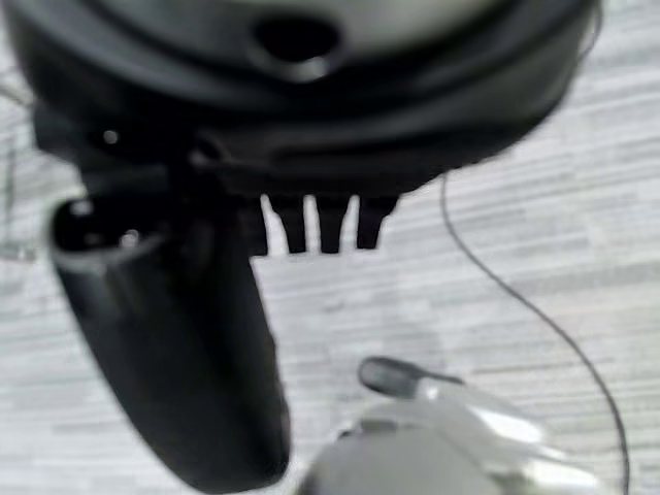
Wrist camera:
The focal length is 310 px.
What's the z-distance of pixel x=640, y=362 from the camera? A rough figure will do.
approximately 54 centimetres
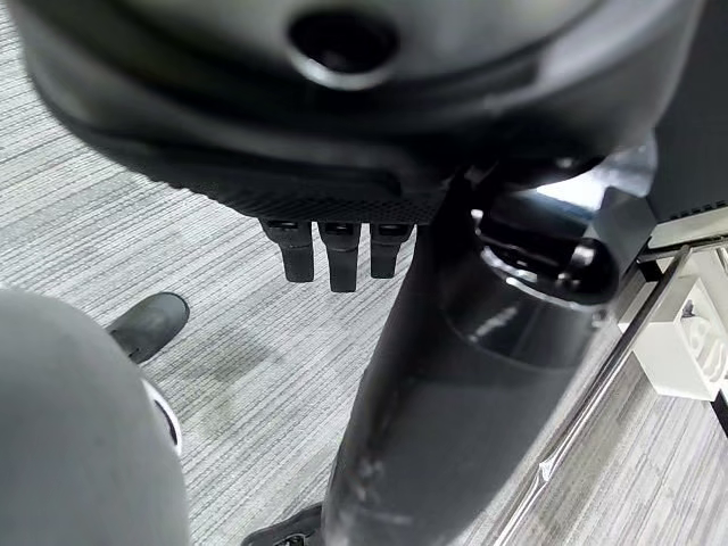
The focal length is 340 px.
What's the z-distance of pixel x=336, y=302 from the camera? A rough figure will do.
approximately 67 centimetres
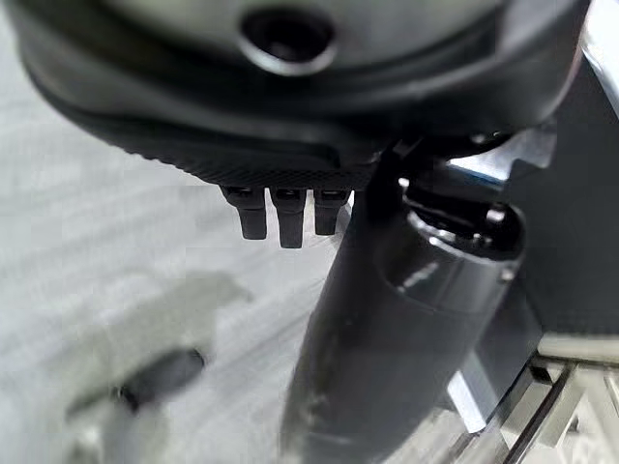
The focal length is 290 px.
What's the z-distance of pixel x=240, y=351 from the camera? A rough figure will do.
approximately 59 centimetres
